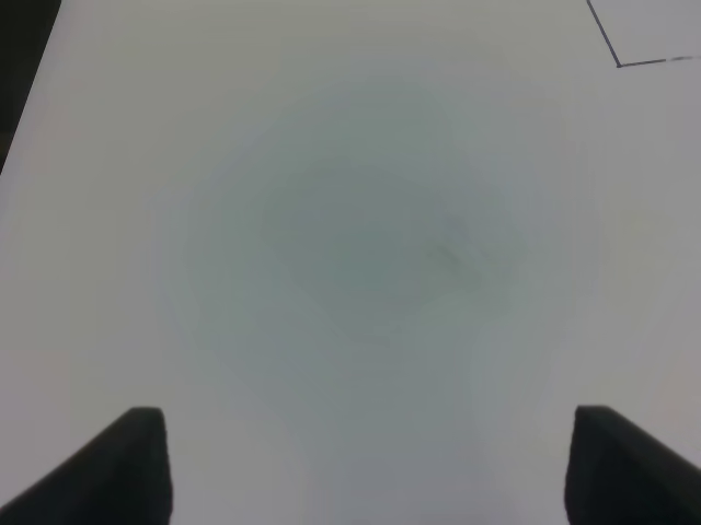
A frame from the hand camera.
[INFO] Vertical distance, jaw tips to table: 24.4 cm
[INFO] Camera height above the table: 36.5 cm
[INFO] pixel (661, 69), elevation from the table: 0.0 cm
